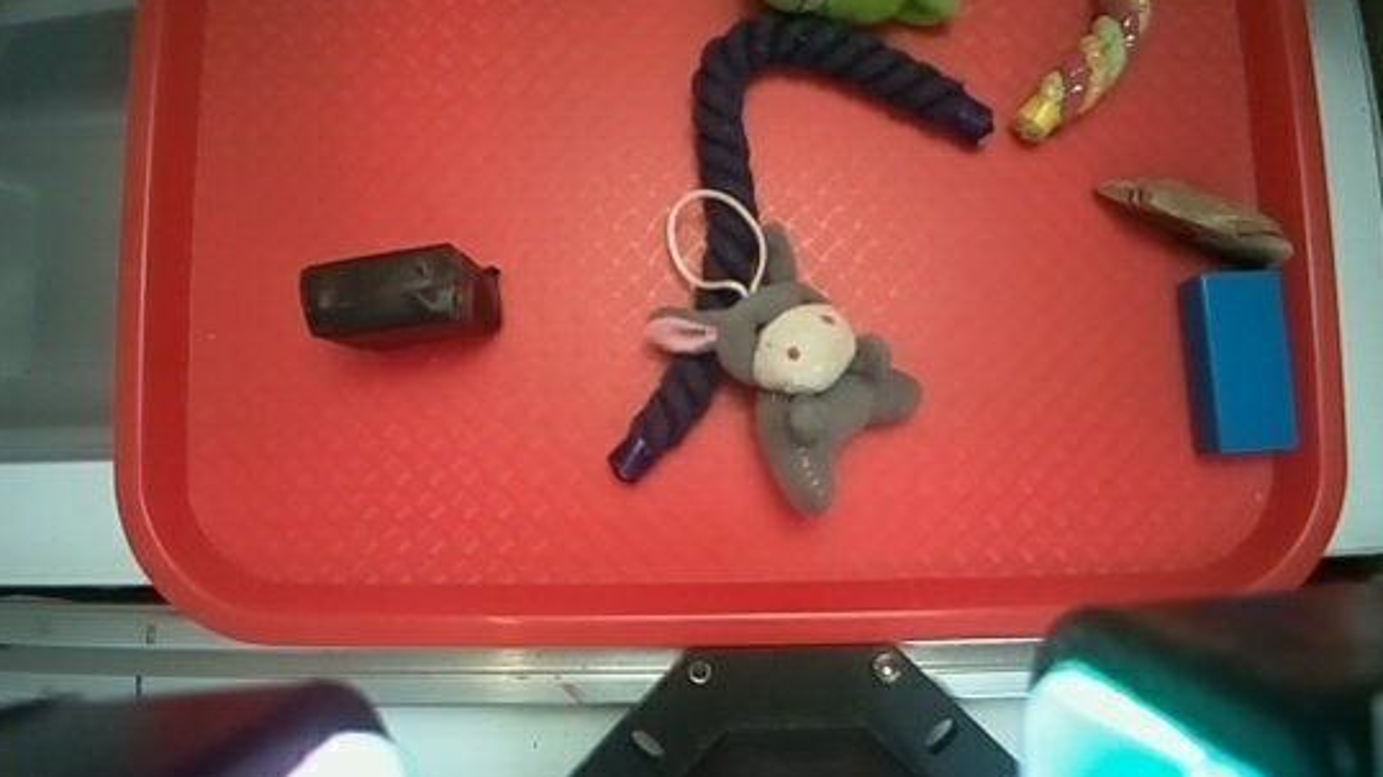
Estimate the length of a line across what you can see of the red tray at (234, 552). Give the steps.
Actual span: about 40.9 cm
Edges: (124, 226), (1327, 226)
Span in the image = 1327 - 124 = 1203 px
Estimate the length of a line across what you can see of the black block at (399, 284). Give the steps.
Actual span: about 2.5 cm
Edges: (398, 252), (403, 336)
Span in the image = sqrt((403 - 398)^2 + (336 - 252)^2) = 84 px
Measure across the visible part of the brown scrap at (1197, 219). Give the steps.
Actual span: about 7.0 cm
Edges: (1101, 184), (1291, 253)
Span in the image = sqrt((1291 - 1101)^2 + (253 - 184)^2) = 202 px
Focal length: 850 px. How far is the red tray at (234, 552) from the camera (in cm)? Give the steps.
Distance = focal length * actual span / span in the image = 850 * 40.9 / 1203 = 28.9 cm
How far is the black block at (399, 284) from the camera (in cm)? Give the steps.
Distance = focal length * actual span / span in the image = 850 * 2.5 / 84 = 25.3 cm
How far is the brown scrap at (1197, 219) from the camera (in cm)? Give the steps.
Distance = focal length * actual span / span in the image = 850 * 7.0 / 202 = 29.5 cm
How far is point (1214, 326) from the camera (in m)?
0.279
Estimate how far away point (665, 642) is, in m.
0.270
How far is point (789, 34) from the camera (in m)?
0.280
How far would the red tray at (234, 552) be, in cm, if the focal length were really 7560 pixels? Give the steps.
Distance = focal length * actual span / span in the image = 7560 * 40.9 / 1203 = 257.0 cm
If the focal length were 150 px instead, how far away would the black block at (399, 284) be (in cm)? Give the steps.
Distance = focal length * actual span / span in the image = 150 * 2.5 / 84 = 4.5 cm
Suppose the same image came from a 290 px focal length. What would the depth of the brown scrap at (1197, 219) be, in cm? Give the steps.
Distance = focal length * actual span / span in the image = 290 * 7.0 / 202 = 10.0 cm
